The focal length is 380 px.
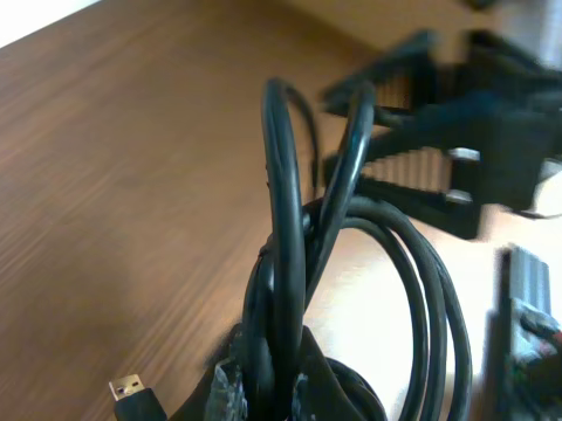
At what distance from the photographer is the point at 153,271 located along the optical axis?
0.389 m

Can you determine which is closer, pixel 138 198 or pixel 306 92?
pixel 138 198

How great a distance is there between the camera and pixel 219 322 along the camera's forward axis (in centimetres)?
37.9

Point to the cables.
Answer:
[283, 211]

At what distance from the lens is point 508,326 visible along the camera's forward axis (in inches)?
18.01

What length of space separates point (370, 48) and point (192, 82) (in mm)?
408

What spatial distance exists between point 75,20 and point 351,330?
59.8 centimetres

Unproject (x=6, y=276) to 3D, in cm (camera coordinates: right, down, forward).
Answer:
(-25.4, 6.1, 34.7)

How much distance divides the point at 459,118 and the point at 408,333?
34.5cm

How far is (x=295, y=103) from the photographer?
0.608 meters

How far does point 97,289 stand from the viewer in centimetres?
36.4

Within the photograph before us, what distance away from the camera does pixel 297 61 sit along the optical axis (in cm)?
68.0

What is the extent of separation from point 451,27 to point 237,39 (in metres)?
0.402

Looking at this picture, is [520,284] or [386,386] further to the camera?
[520,284]

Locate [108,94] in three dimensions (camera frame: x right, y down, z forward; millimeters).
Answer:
(-233, -157, 509)

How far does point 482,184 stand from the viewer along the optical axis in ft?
0.516

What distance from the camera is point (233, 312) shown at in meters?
0.388

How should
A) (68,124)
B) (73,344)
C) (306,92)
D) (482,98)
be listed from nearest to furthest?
1. (482,98)
2. (73,344)
3. (68,124)
4. (306,92)
